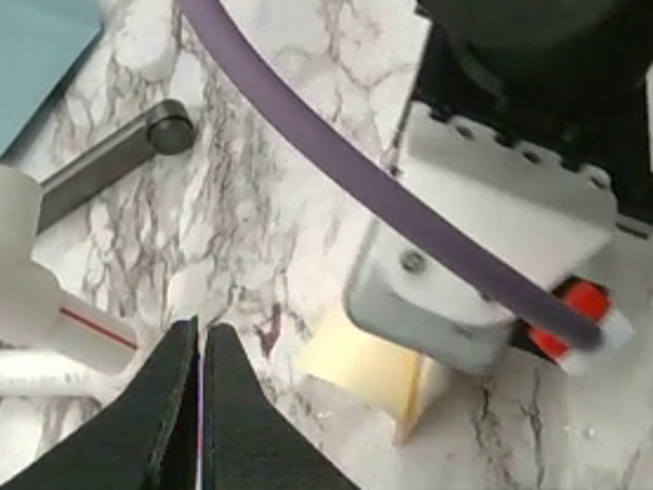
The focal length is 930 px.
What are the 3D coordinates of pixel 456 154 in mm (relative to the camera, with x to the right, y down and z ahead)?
(32, -23, 238)

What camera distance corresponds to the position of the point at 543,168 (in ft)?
0.811

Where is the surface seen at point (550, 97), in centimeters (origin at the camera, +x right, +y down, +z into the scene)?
(6.2, -4.1, 26.4)

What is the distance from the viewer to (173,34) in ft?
1.834

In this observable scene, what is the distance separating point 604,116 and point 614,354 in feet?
0.448

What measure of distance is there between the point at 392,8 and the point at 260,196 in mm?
123

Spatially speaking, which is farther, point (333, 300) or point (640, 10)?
point (333, 300)

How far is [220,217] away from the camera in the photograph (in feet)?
1.607

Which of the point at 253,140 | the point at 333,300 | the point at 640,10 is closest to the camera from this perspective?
the point at 640,10

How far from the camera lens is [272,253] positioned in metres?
0.467

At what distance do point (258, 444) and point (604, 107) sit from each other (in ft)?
0.669

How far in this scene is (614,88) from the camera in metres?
0.265

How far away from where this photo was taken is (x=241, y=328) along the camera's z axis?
0.457 meters

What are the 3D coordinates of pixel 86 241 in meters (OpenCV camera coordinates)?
(-0.139, -0.002, 0.525)

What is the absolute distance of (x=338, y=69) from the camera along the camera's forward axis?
1.621 feet

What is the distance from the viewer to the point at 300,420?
0.427 metres

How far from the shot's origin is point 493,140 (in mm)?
253

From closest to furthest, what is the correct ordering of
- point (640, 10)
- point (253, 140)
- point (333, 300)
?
point (640, 10)
point (333, 300)
point (253, 140)

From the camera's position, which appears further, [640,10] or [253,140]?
[253,140]

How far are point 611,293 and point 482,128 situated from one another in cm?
16.1

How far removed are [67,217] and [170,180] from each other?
73mm

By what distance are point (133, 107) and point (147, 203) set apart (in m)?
0.071
